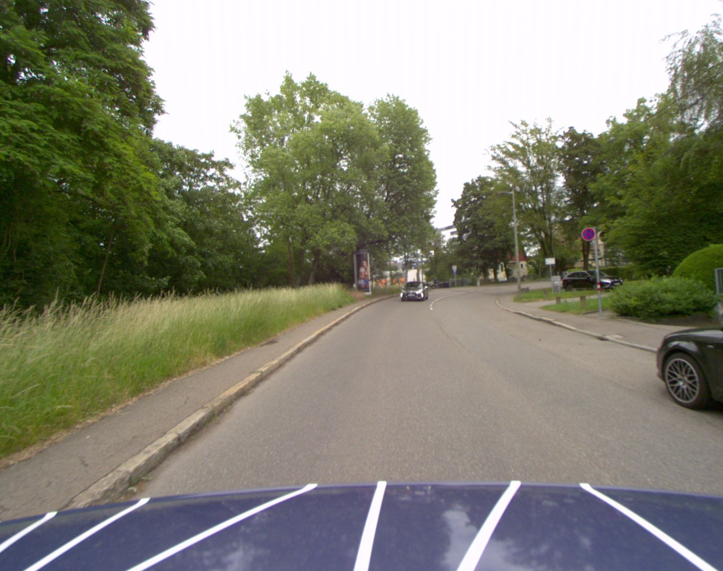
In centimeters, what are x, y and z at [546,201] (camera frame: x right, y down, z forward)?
(1764, -795, 3642)

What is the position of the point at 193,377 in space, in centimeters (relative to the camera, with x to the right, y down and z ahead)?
(-296, 165, 722)

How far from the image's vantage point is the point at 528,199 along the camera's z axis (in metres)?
34.9

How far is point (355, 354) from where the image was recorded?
9161 mm

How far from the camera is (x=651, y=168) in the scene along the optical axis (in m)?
15.1

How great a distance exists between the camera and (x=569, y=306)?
15478 mm

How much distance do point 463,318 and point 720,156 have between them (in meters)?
11.2

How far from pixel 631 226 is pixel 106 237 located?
25.9 meters

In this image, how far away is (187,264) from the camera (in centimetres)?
2334

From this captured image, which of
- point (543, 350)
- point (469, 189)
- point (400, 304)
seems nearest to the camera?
point (543, 350)

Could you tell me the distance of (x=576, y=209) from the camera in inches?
1334

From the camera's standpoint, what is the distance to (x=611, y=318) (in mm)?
11825

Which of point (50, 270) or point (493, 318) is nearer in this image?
point (50, 270)

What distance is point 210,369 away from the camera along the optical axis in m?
7.71

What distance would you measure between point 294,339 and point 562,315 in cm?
975

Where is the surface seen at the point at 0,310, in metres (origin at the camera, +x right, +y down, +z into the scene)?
(-8.64, 0.60, 10.04)

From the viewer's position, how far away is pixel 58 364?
492 centimetres

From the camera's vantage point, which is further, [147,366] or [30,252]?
[30,252]

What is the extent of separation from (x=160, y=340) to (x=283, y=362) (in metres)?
2.20

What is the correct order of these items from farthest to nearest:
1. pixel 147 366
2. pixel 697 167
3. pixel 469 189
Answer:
1. pixel 469 189
2. pixel 697 167
3. pixel 147 366

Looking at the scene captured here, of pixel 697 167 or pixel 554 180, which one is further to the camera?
pixel 554 180

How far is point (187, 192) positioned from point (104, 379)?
903 inches

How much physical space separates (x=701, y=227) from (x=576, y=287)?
470 inches
